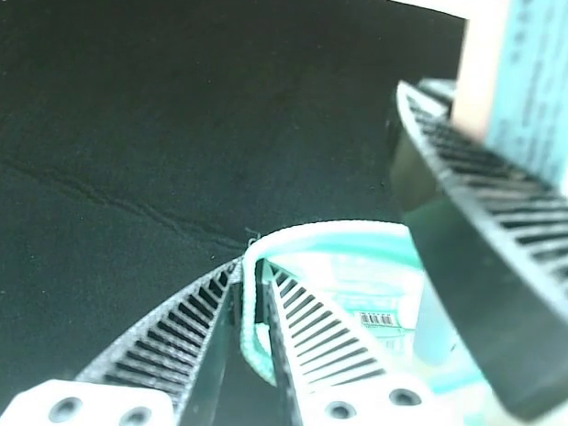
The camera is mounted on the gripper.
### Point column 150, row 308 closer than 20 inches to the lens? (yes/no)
yes

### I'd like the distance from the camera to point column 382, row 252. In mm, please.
roughly 161 millimeters

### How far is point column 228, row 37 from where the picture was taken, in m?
roughly 0.360 meters

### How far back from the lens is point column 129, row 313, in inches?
roughly 11.4 inches

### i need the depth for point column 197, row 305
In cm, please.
roughly 11.5 centimeters

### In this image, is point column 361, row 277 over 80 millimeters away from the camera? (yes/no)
yes

